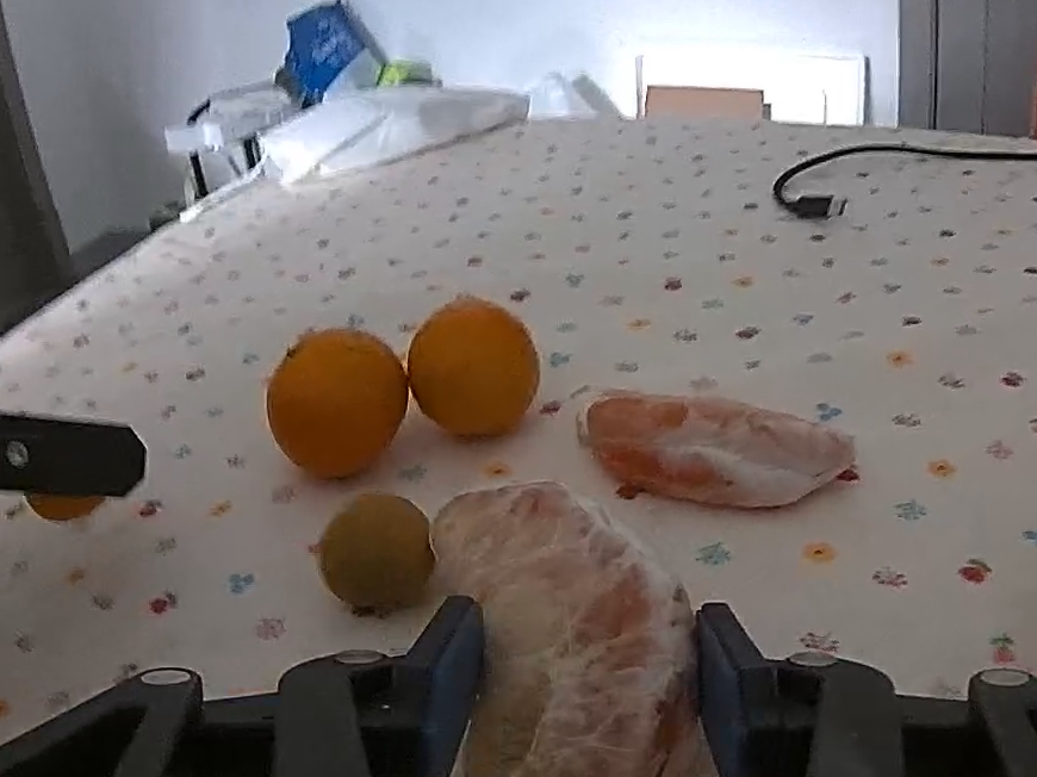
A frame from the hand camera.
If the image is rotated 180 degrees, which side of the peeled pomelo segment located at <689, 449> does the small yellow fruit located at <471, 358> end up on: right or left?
Right
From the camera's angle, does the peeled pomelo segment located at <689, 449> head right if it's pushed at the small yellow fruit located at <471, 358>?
No
